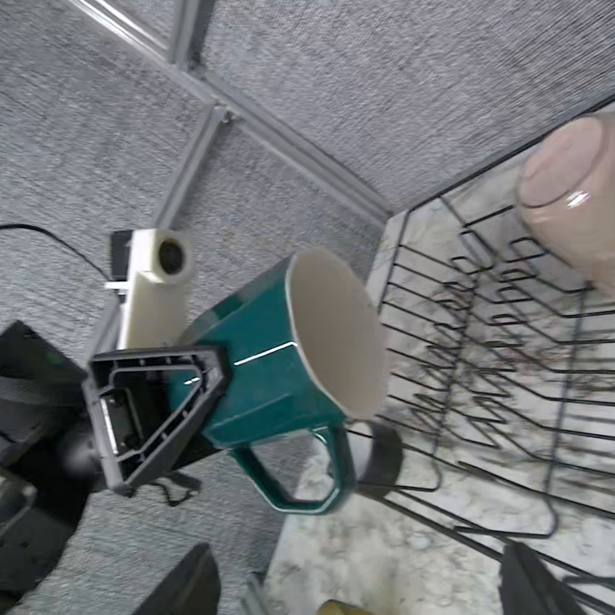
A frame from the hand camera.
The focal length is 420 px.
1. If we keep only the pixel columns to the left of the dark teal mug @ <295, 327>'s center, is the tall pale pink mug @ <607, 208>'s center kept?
no
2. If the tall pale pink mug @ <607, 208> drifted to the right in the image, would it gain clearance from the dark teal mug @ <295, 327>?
yes
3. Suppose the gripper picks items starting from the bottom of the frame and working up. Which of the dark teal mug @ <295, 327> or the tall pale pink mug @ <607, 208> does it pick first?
the dark teal mug
